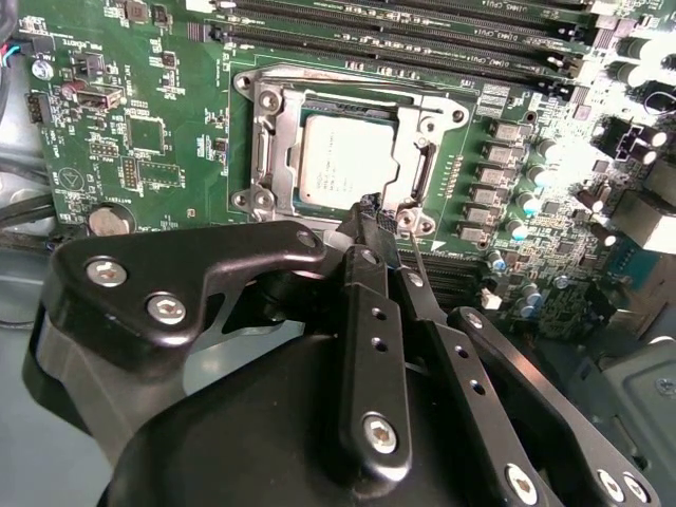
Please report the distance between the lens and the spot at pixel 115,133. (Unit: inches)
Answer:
8
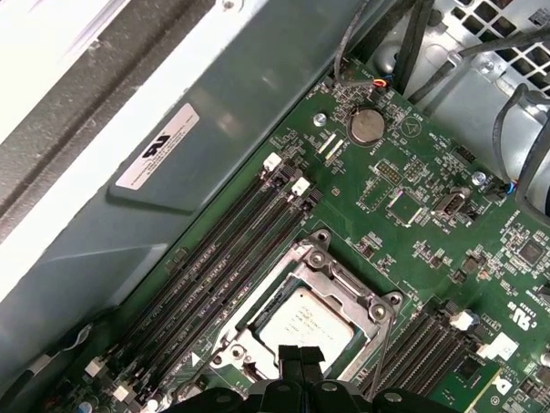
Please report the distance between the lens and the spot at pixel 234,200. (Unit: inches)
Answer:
8
